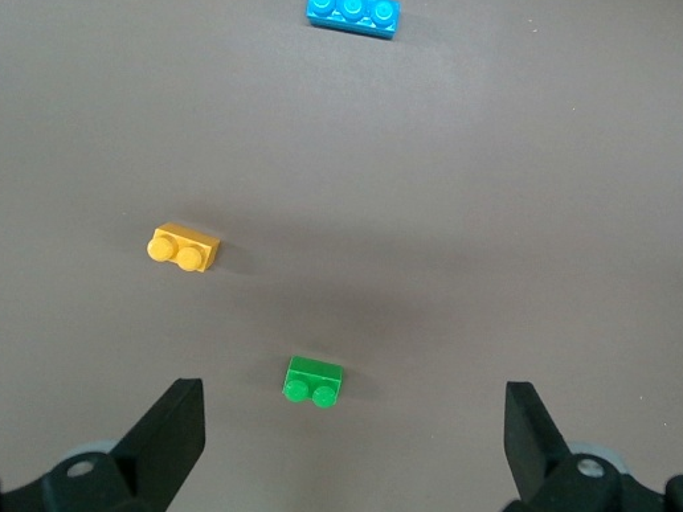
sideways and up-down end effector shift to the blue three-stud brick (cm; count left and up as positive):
[2.6, 22.1]
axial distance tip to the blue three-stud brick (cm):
37.8
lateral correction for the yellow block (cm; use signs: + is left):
21.8
